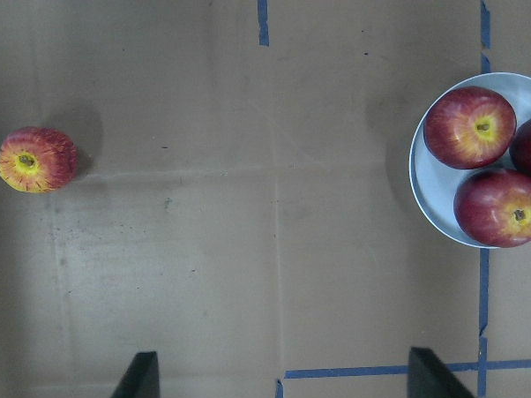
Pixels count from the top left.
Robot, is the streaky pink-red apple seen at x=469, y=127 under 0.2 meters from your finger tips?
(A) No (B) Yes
A
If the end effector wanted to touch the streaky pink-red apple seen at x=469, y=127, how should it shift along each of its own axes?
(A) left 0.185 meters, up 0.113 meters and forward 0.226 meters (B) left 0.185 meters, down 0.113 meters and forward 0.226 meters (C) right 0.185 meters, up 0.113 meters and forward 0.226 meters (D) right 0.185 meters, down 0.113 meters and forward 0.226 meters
C
